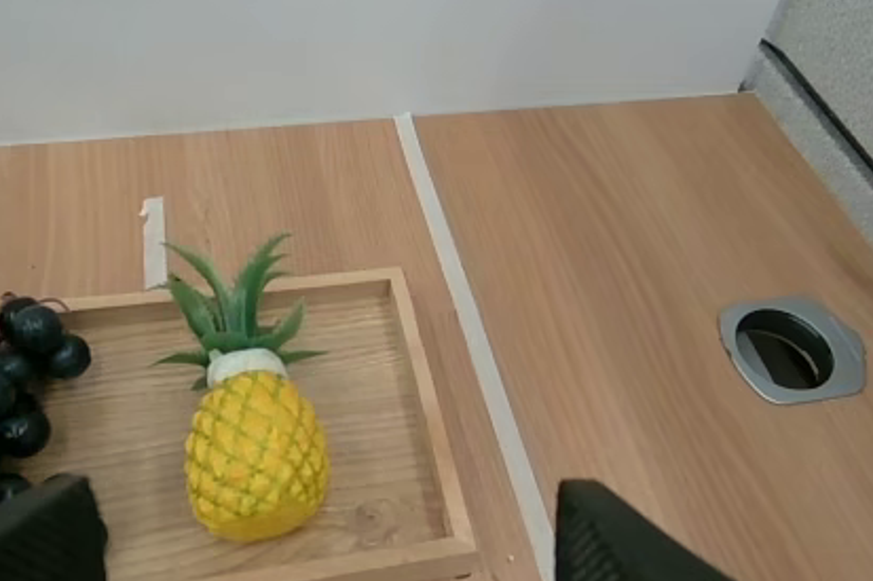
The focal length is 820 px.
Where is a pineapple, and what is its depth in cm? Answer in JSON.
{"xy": [254, 442], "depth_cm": 31.9}
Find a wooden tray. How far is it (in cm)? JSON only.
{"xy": [389, 527], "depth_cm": 36.3}
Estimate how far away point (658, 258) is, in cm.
49.0
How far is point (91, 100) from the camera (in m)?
0.498
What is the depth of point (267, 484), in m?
0.314
